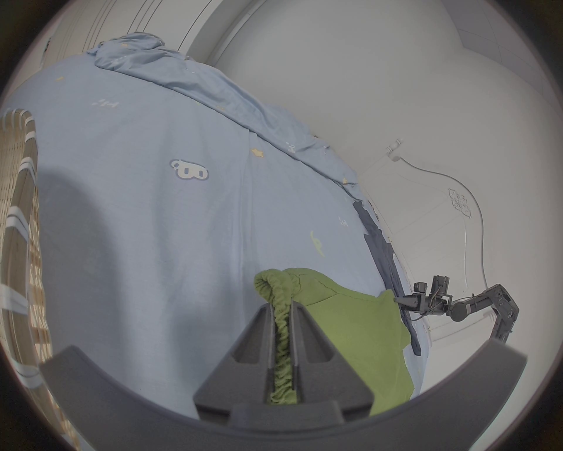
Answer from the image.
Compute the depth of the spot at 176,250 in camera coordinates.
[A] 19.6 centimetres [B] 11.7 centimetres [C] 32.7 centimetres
B

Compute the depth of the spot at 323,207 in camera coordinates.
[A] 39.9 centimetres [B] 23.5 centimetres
A

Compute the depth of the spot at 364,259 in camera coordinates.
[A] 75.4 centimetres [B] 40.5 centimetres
B

